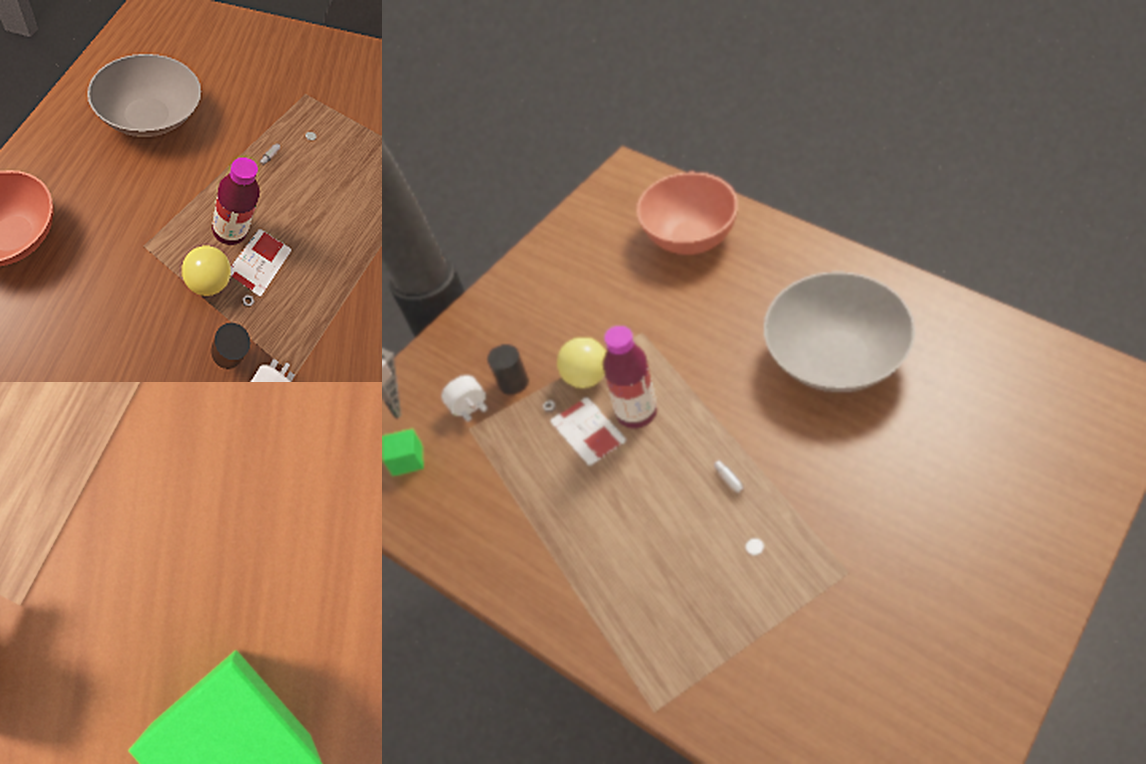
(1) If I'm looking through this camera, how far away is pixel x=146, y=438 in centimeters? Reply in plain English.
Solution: About 19.5 cm from the camera.
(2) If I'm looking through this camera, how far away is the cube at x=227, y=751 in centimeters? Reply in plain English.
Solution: About 15.2 cm from the camera.
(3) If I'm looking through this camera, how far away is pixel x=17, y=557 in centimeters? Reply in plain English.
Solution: About 19.7 cm from the camera.
